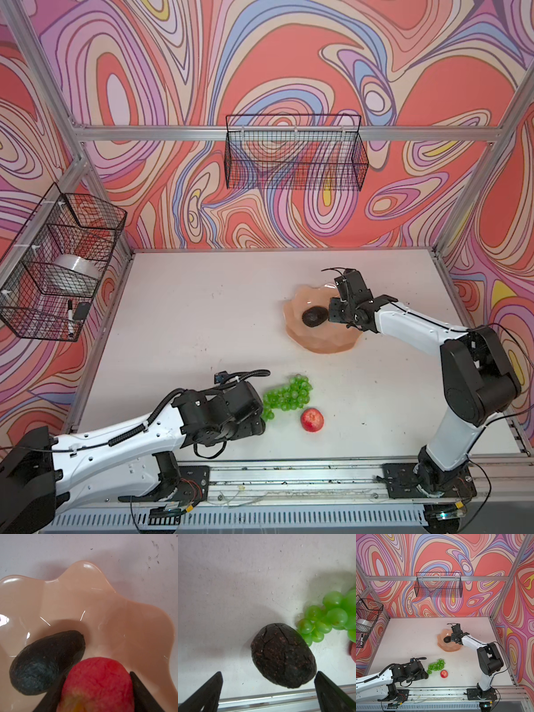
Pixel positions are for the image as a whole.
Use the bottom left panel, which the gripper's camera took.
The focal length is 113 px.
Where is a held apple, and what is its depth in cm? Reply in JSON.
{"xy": [98, 688], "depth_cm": 6.7}
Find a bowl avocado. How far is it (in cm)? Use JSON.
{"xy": [45, 663], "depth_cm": 12.0}
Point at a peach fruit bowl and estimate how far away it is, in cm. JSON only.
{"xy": [141, 618], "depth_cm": 11.8}
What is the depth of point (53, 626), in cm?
16.6
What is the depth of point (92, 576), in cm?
12.4
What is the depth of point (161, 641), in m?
0.11
